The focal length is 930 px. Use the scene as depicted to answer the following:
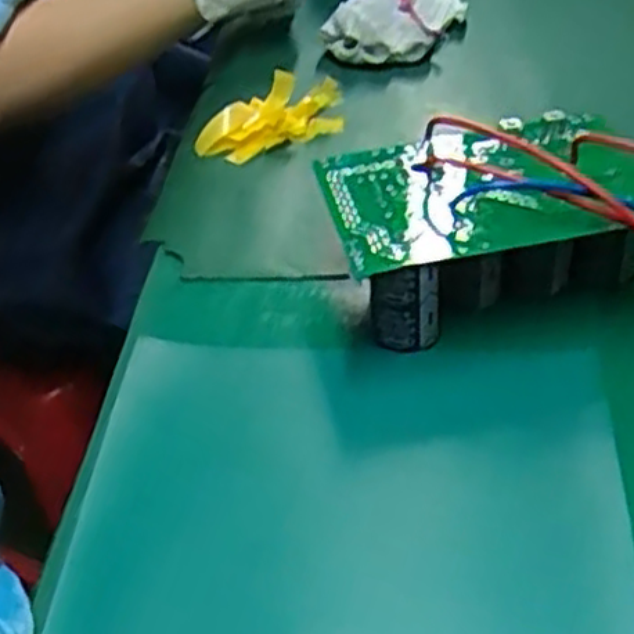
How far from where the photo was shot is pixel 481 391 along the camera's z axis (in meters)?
0.451

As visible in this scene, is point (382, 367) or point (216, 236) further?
point (216, 236)

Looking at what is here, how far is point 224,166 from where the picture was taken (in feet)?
2.048

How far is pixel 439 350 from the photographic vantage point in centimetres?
47.0

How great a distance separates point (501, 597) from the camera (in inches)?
14.47

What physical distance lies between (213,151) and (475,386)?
275 millimetres

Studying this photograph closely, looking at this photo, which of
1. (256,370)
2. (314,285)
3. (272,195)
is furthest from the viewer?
(272,195)

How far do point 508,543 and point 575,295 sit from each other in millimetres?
152

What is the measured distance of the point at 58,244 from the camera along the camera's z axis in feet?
2.582

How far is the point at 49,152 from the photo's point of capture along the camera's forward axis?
2.528 feet

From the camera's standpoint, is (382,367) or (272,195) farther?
(272,195)

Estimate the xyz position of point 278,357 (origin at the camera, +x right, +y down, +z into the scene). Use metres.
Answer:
(-0.019, 0.021, 0.465)

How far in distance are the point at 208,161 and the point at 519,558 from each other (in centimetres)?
35.8

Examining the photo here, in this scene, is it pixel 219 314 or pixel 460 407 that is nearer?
pixel 460 407

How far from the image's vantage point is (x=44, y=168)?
0.772 m

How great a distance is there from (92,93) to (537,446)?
19.73 inches

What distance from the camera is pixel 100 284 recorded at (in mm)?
792

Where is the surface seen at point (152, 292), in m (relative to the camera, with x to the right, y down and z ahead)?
(-0.092, -0.013, 0.518)

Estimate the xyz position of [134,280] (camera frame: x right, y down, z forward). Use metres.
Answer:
(-0.157, -0.031, 0.795)

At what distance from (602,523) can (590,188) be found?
0.155 metres

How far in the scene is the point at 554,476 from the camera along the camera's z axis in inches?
15.74

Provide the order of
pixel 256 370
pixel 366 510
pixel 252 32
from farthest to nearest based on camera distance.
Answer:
pixel 252 32 → pixel 256 370 → pixel 366 510

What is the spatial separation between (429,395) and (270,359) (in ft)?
0.264
